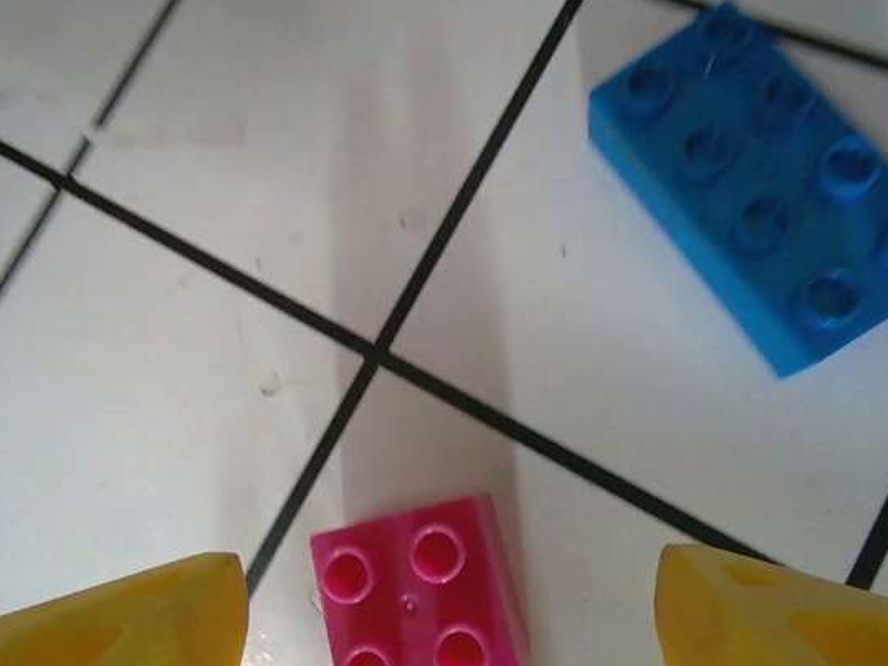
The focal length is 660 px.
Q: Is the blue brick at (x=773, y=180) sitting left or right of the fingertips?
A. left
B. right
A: B
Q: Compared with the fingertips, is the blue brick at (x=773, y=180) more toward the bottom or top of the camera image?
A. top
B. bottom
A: A
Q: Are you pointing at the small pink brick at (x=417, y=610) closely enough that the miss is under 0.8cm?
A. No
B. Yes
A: A
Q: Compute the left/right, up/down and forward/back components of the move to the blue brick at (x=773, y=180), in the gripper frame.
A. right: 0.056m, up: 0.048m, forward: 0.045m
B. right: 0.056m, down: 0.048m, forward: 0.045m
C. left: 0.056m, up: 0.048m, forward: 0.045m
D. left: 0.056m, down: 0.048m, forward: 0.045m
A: A
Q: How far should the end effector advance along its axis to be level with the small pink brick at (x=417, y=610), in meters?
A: 0.011m.
